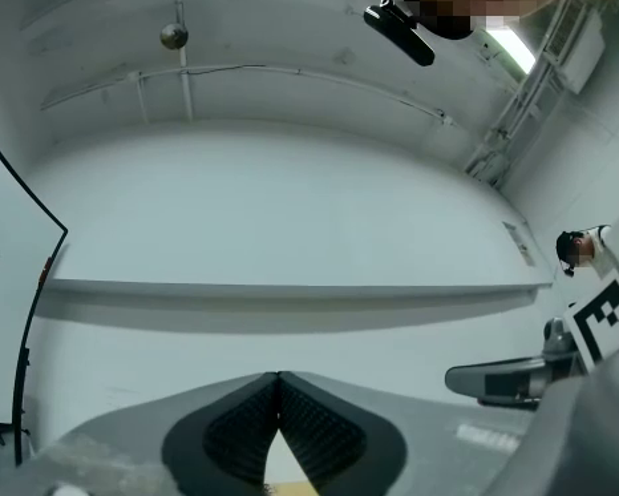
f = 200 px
### Tell me the distance from the viewpoint to point (x=413, y=275). No need to be exact.
92 cm

### Point (x=392, y=160) or point (x=290, y=428): which one is farther away from the camera?
point (x=392, y=160)

### Along the viewing direction, how far away is point (x=391, y=244)? No need to be exact.
101 cm

### Is it point (x=211, y=306) or point (x=152, y=169) that's closer to the camera?
point (x=211, y=306)

### What's the camera's distance to point (x=259, y=189)? No need to be exact.
101 cm

